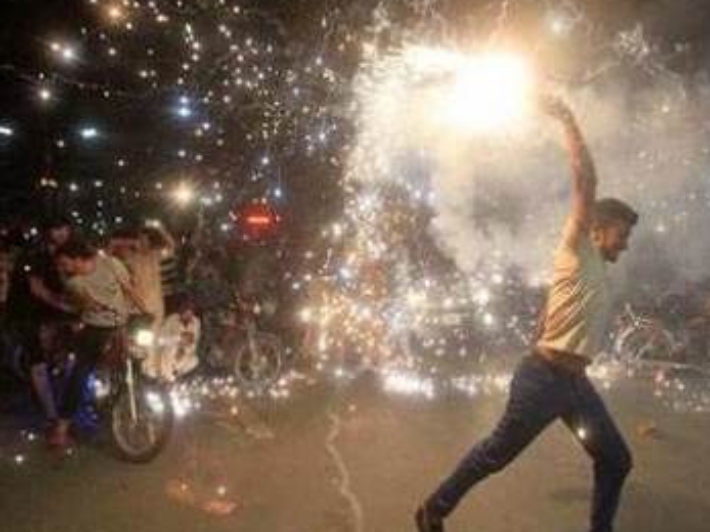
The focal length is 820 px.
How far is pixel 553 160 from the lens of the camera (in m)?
16.2

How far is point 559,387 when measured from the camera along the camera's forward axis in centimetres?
470

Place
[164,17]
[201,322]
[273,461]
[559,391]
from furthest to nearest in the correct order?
[164,17] → [201,322] → [273,461] → [559,391]

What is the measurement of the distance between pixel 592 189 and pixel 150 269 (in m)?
6.47

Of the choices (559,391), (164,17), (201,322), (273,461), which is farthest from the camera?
(164,17)

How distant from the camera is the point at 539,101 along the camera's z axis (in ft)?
16.5

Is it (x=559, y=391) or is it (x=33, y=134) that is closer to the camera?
(x=559, y=391)

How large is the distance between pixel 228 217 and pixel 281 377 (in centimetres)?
417

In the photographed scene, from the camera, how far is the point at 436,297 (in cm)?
1437

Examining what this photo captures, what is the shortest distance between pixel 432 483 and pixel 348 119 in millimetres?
10629

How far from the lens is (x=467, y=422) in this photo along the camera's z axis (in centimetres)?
887

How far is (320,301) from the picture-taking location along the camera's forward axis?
13.0 metres

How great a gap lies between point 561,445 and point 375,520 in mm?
2843

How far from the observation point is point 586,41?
1533 centimetres

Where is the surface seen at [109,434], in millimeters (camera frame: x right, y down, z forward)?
(-2433, 1676, 8166)

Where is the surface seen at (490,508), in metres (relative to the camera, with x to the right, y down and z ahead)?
(1.00, 1.79, 5.98)

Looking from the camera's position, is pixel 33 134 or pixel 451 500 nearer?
pixel 451 500

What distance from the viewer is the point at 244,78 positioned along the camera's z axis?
15.2m

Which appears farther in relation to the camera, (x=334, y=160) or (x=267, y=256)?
(x=334, y=160)

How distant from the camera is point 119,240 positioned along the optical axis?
1009 cm

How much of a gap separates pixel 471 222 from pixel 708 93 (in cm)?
551

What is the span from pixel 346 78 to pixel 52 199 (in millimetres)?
5976

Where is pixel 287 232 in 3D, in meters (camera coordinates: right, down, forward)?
(-1.20, -0.60, 14.69)
